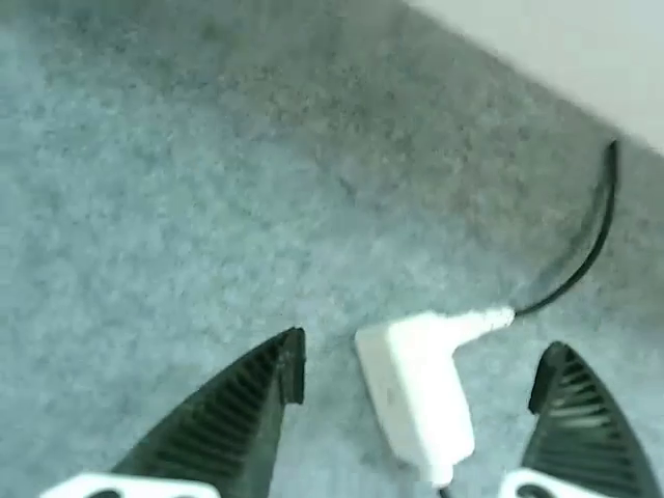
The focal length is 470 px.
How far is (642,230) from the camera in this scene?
0.771 feet

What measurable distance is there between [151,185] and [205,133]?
29 mm

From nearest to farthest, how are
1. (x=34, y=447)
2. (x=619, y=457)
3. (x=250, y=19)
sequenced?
(x=619, y=457) < (x=34, y=447) < (x=250, y=19)

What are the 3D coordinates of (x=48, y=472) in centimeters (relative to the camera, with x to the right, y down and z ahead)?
(-9.2, 6.9, 14.4)

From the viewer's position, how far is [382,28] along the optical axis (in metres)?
0.220

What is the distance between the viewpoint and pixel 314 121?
0.198 m

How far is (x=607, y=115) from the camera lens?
9.61 inches

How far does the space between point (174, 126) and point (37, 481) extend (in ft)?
0.420

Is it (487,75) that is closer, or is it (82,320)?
(82,320)

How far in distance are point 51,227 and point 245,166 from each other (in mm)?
70

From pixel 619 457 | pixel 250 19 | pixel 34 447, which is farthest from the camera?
pixel 250 19

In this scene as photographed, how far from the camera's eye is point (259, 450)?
0.301 feet

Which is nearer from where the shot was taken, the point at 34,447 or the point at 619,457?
the point at 619,457

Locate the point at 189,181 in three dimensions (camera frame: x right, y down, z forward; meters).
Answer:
(-0.060, -0.026, 0.177)

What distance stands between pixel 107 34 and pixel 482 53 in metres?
0.169

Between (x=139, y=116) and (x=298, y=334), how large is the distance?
11.4 cm

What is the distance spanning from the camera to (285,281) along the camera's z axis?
0.179 meters

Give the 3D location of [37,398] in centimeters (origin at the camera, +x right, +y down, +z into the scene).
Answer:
(-9.7, 4.7, 14.8)

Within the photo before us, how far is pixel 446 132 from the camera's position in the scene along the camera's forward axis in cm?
21.6

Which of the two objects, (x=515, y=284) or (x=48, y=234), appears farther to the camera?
(x=515, y=284)

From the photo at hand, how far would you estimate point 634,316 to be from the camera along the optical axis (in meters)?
0.221

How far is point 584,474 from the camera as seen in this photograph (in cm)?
7.9

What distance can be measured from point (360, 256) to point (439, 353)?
52mm
